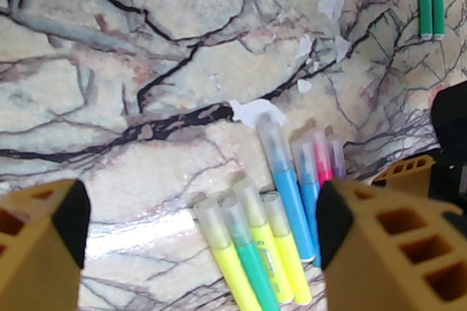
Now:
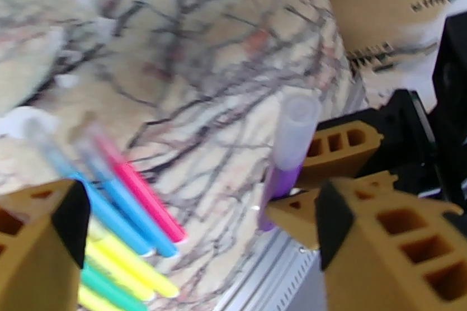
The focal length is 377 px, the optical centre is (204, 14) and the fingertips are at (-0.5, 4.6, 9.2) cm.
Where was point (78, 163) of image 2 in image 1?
[291, 162]
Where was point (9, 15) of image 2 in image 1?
[273, 13]
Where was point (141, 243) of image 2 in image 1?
[308, 248]
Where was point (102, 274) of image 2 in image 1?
[265, 270]
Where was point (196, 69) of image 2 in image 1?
[393, 105]
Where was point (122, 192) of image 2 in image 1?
[315, 197]
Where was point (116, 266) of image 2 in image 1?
[280, 264]
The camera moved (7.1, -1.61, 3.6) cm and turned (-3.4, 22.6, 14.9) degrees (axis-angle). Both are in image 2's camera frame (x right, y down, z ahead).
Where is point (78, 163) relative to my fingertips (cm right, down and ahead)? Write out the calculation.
Match in image 1: (291, 162)
Lens distortion: too large to triangulate
Estimated depth ≈ 23.5 cm
Right of the camera ≈ -8.7 cm
Down from the camera ≈ 10.3 cm
Offset = (right, down, depth) - fingertips = (-8.7, 10.3, 23.5) - (-0.5, 4.6, 9.2) = (-8.2, 5.7, 14.3) cm
Between the fingers? no
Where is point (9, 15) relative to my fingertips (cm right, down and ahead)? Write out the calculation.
Match in image 1: (273, 13)
Lens distortion: too large to triangulate
Estimated depth ≈ 22.6 cm
Right of the camera ≈ -13.0 cm
Down from the camera ≈ 0.1 cm
Offset = (right, down, depth) - fingertips = (-13.0, 0.1, 22.6) - (-0.5, 4.6, 9.2) = (-12.5, -4.5, 13.4) cm
Between the fingers? no
